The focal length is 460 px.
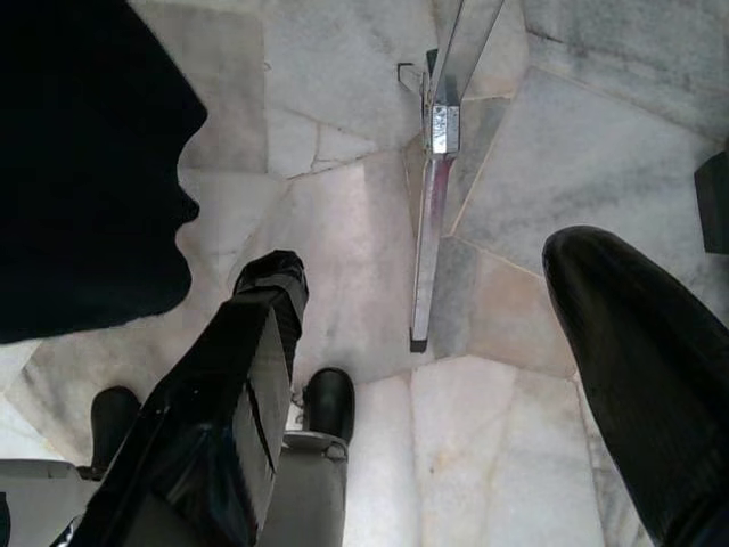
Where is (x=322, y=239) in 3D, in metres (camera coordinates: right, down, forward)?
(-0.059, -0.038, 0.646)

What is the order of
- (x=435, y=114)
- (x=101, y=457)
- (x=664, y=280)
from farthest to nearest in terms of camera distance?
(x=101, y=457), (x=435, y=114), (x=664, y=280)

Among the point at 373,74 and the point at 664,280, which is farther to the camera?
the point at 373,74

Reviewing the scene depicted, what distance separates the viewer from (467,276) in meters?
0.64

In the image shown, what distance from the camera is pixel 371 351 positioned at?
635mm

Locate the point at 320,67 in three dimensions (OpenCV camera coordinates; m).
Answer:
(-0.064, -0.289, 0.666)

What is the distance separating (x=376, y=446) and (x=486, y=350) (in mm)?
201

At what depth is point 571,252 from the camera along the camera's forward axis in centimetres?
8.9

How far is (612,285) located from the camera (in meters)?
0.08

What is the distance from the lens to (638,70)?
665 mm

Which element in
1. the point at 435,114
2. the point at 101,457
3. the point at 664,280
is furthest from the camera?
the point at 101,457

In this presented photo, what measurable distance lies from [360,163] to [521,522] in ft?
1.78

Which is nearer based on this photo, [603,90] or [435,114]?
[435,114]

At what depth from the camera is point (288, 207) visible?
2.135ft

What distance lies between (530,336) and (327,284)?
291mm

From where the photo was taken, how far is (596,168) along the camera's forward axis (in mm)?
655

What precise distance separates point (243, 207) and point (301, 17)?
0.29 metres

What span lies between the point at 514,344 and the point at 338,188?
32.8 centimetres

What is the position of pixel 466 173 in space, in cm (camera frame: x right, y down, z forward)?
(14.4, -13.2, 65.1)

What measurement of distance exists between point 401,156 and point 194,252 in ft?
1.06

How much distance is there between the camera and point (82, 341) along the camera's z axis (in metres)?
0.63

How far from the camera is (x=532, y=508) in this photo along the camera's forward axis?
622 millimetres

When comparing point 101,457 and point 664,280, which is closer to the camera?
point 664,280
